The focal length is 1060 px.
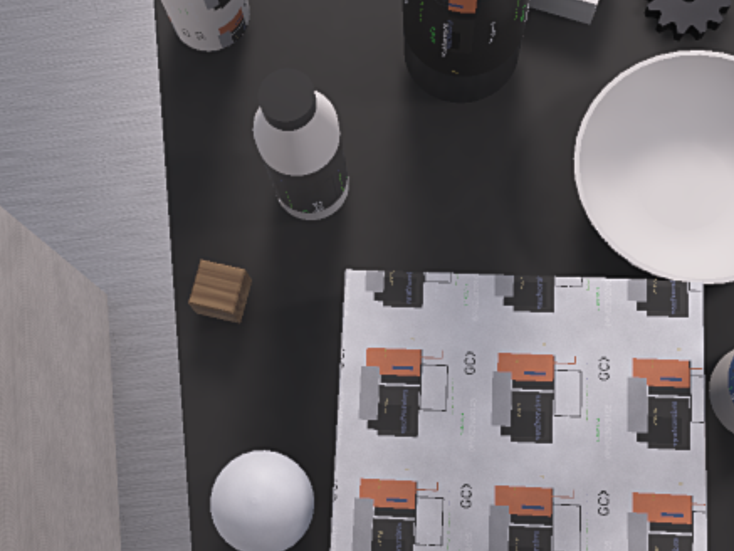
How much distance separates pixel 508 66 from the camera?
26.85 inches

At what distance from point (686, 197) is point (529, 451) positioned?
203mm

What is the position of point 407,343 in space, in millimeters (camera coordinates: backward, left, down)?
(-610, -23, 39)

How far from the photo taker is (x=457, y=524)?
583 millimetres

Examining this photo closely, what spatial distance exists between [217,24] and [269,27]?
0.161 ft

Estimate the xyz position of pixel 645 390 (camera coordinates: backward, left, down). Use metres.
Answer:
(-0.597, -0.155, 0.064)

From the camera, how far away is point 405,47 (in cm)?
69.2

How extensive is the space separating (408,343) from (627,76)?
0.22m

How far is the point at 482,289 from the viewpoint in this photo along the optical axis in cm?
61.6

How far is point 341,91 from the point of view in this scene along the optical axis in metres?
0.71

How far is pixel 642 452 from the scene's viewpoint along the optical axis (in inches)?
23.16

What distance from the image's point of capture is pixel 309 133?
0.58 m

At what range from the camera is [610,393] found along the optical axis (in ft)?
1.96

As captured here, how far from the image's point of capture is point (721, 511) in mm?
633

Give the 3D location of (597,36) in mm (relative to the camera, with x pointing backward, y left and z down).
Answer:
(-713, -151, -157)
